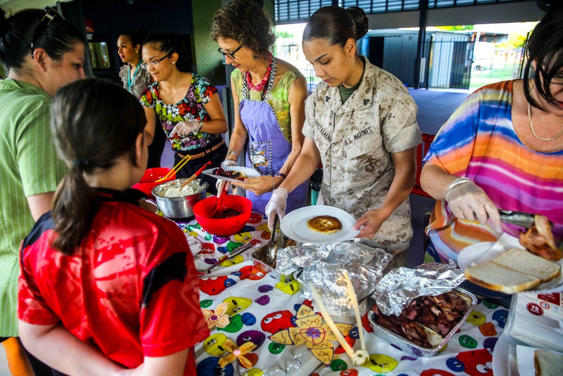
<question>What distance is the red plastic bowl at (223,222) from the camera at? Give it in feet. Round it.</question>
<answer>5 ft.</answer>
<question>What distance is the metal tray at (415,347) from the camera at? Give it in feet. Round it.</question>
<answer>3 ft.</answer>
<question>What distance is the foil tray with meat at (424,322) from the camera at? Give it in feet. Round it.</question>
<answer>4 ft.</answer>
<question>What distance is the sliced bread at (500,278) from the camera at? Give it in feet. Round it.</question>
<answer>3 ft.</answer>
